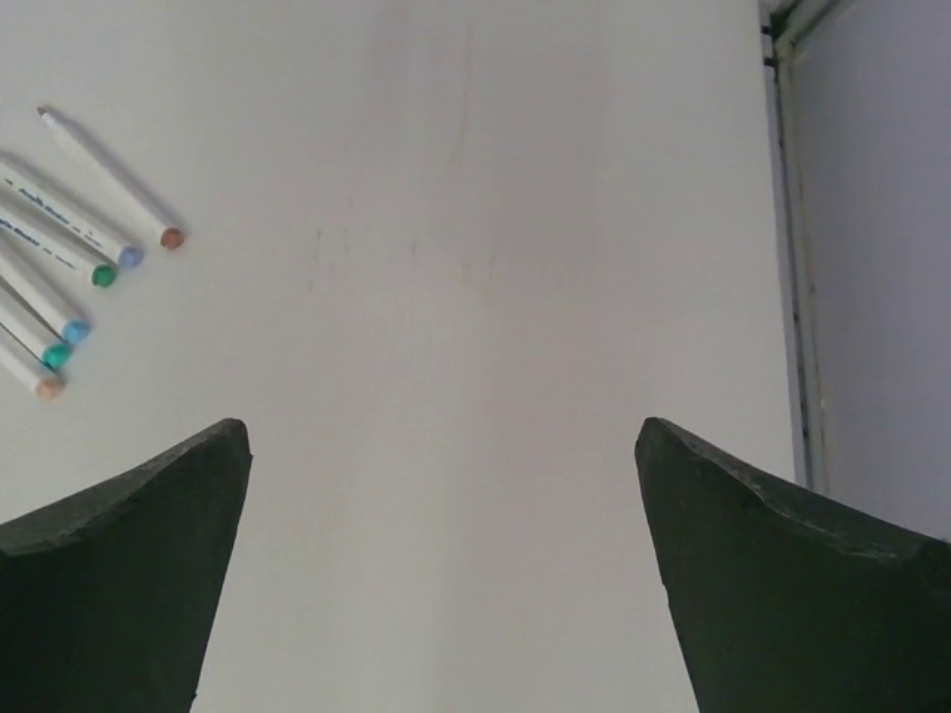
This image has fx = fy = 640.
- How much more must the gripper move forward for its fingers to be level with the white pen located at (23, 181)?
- 20.9 cm
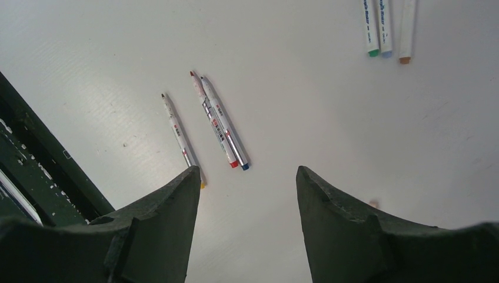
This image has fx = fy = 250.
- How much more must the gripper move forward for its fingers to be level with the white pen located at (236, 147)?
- 12.0 cm
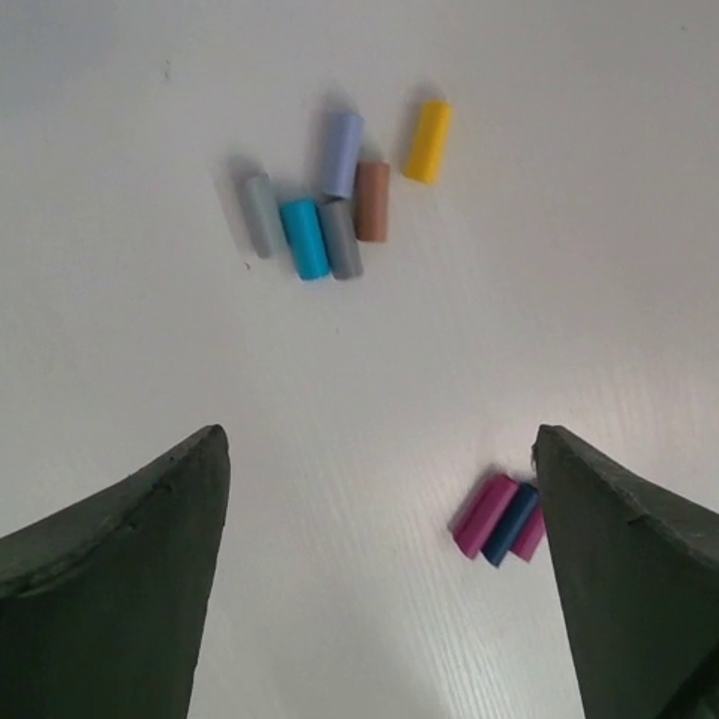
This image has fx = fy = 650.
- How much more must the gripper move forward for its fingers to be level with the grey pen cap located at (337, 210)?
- 11.6 cm
